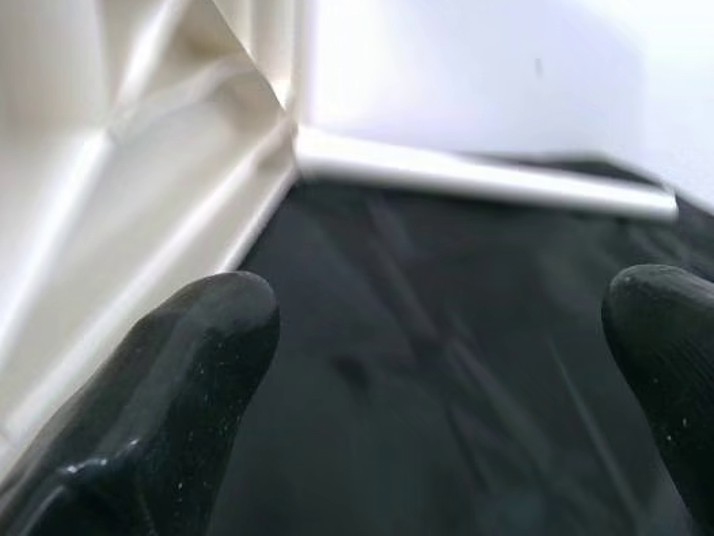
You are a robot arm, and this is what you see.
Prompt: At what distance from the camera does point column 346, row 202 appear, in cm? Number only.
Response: 56.2

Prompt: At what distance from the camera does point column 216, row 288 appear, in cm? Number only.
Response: 8.7

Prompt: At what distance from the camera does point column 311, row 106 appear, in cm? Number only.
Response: 55.3

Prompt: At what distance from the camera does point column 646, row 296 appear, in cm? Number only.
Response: 8.5

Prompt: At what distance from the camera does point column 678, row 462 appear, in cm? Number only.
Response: 7.5

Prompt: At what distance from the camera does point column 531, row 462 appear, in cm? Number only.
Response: 31.1

